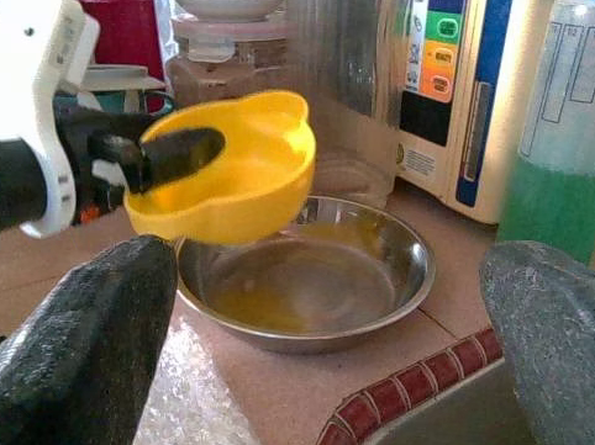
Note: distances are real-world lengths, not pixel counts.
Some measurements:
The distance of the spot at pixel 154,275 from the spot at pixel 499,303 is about 6.3 centimeters.
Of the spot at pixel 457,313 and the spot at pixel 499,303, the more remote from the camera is the spot at pixel 457,313.
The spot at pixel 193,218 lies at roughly 24.7 centimeters from the camera.
